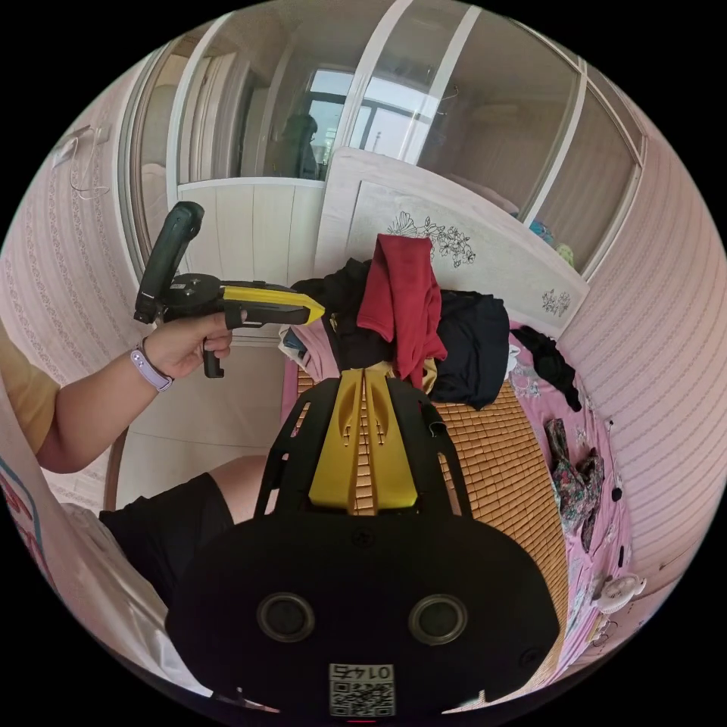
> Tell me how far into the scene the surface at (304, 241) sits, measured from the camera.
0.810 meters
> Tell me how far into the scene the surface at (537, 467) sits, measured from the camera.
0.570 meters
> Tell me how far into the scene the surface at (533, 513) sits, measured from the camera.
0.463 meters
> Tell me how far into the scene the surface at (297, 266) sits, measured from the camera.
0.903 meters
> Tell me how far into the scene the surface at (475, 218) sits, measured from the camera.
0.660 meters
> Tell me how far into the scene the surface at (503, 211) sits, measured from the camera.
0.634 meters
